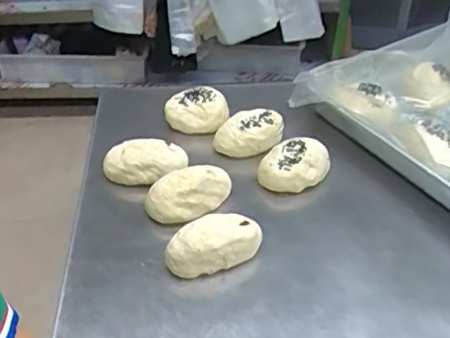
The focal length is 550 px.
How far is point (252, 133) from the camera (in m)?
0.703
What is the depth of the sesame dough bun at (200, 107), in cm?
76.8
